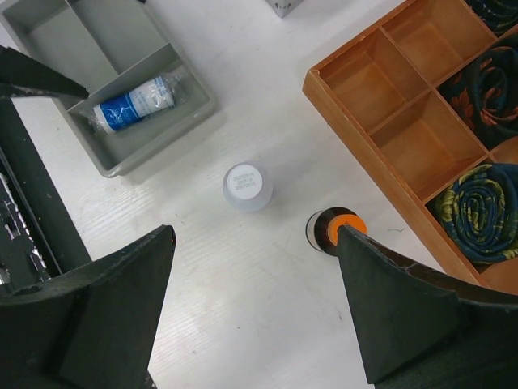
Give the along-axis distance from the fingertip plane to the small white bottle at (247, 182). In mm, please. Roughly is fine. 86
